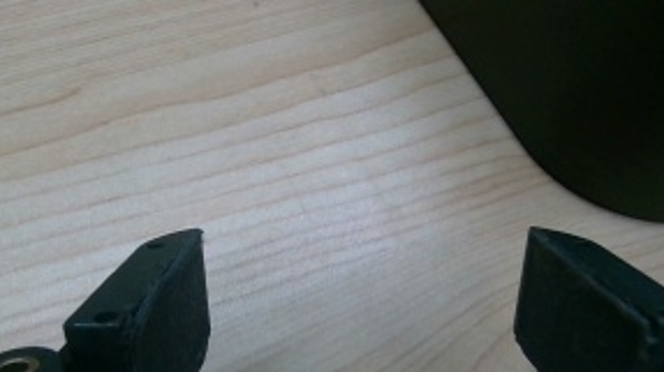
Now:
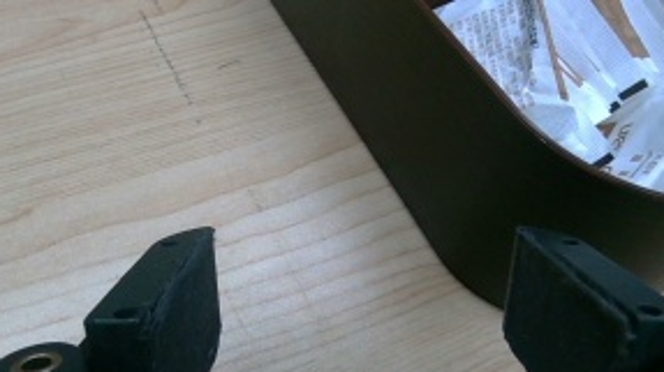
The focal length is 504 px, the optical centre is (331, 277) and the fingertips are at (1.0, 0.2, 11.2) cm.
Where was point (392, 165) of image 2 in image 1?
[469, 52]
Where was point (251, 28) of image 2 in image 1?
out of view
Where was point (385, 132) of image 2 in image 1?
[461, 18]
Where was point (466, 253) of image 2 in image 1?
[555, 144]
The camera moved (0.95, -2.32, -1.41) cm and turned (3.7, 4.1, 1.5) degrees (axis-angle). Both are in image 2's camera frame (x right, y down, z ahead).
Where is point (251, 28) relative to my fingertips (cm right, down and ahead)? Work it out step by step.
In image 1: out of view, so can't triangulate
Depth: about 22.1 cm
Right of the camera = (x - centre x) * depth / focal length = (251 - 331) * 22.1 / 504 = -3.5 cm
Down from the camera = (y - centre y) * depth / focal length = (28 - 277) * 22.1 / 504 = -10.9 cm
Offset = (right, down, depth) - fingertips = (-3.5, -10.9, 22.1) - (1.0, 0.2, 11.2) = (-4.5, -11.1, 10.9) cm
Is that point where the fingertips would close? no
